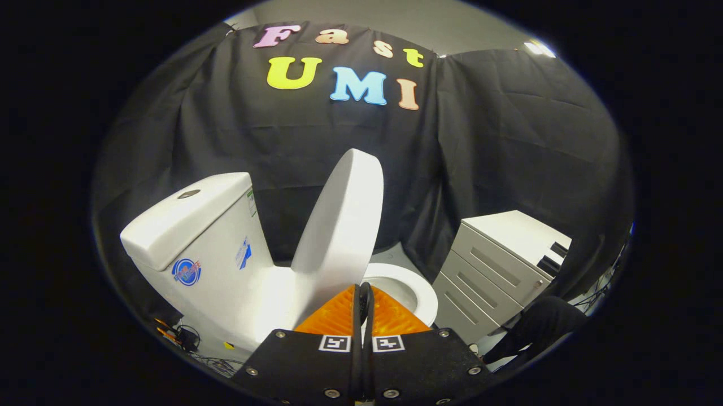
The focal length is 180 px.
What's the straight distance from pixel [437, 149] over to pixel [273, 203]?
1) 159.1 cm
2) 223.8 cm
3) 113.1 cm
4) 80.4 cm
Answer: 3)
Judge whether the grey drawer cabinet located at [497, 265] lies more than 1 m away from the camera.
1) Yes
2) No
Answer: 2)
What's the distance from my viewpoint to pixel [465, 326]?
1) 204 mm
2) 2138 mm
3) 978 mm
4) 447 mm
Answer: 4)
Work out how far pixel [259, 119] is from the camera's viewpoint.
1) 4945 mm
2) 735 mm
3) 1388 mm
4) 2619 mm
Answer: 2)
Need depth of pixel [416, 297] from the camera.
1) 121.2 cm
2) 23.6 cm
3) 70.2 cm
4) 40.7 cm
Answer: 4)
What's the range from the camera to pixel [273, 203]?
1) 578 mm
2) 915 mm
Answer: 2)
